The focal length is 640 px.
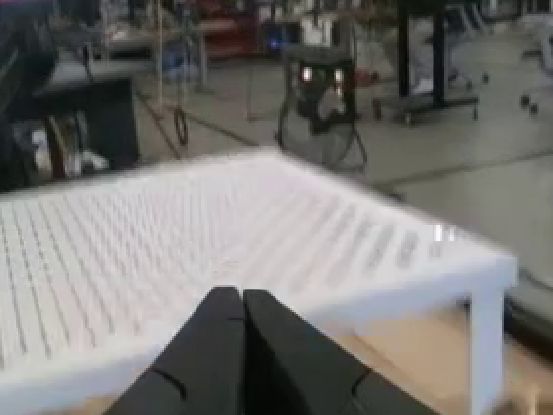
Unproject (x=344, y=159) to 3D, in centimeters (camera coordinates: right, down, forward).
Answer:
(38.2, -28.5, 389.5)

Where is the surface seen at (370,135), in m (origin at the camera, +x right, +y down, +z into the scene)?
(0.617, -0.492, 4.535)

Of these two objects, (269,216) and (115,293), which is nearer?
(115,293)

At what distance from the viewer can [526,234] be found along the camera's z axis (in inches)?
110.20

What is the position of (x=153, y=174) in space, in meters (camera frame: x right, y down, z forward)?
(-0.082, -0.021, 0.414)

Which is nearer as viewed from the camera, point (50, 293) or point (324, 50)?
point (50, 293)

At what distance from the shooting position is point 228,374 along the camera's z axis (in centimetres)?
7.3

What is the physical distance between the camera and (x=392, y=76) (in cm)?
490.5

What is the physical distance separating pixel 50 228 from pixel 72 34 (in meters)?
0.645

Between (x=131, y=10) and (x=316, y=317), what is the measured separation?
447.4cm

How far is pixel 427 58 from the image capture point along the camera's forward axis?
4.785 meters

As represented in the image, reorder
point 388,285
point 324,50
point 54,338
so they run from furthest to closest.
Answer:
point 324,50 > point 388,285 > point 54,338

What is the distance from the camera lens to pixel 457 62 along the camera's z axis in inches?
212.69

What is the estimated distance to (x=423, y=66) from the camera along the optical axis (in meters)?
4.811

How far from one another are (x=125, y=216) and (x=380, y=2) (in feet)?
14.888

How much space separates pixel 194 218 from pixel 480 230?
2.691 metres

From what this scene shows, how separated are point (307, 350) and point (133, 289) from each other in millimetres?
184

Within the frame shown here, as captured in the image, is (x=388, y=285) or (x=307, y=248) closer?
(x=388, y=285)

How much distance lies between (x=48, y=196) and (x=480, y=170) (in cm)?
351.3

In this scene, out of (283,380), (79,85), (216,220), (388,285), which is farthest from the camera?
(79,85)

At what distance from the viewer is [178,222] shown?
32.7 cm

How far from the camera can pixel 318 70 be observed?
155.50 inches

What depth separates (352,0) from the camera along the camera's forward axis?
4647 millimetres
